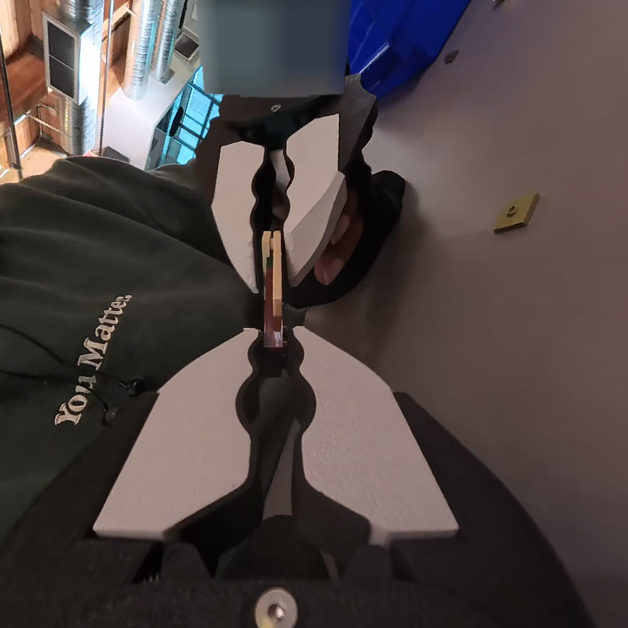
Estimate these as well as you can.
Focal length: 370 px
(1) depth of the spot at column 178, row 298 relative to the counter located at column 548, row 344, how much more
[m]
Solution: roughly 0.187 m
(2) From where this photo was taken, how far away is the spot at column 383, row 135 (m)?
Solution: roughly 0.460 m
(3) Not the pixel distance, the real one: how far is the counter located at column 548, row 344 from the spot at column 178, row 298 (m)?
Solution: roughly 0.285 m
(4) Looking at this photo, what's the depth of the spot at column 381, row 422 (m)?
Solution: roughly 0.086 m
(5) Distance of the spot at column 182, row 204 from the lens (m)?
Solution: roughly 0.430 m
